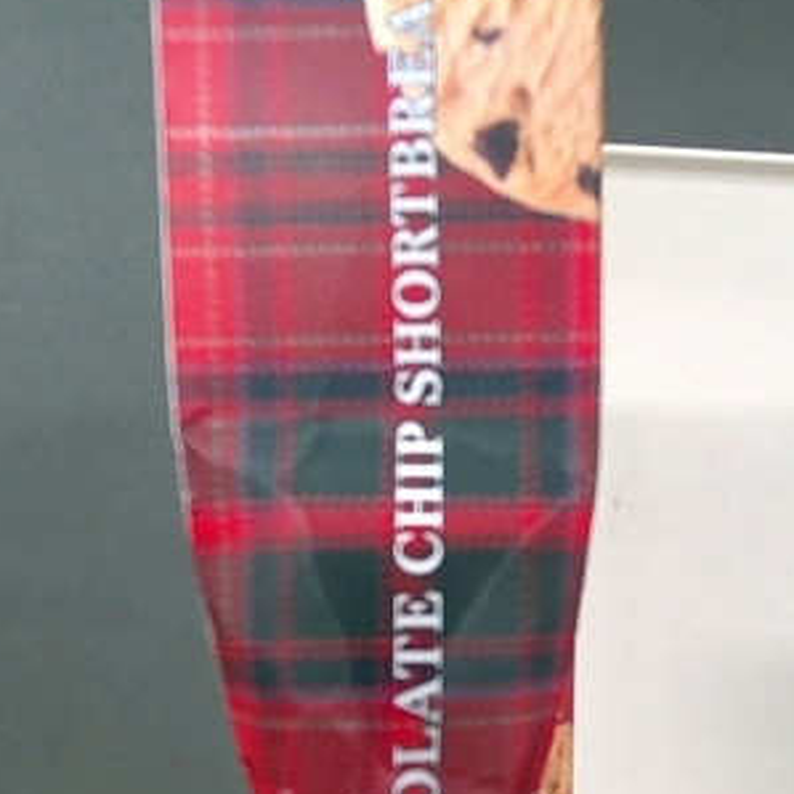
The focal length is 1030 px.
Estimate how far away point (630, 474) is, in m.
0.398
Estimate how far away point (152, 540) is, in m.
0.386
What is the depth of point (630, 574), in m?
0.401
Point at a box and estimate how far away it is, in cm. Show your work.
Position in the image: (391, 436)
Edge pixels: (184, 499), (593, 499)
Size in pixels = 593 - 184 = 409 px
Actual size: about 3.1 cm
Depth = focal length * actual size / size in pixels = 1030 * 3.1 / 409 = 7.8 cm
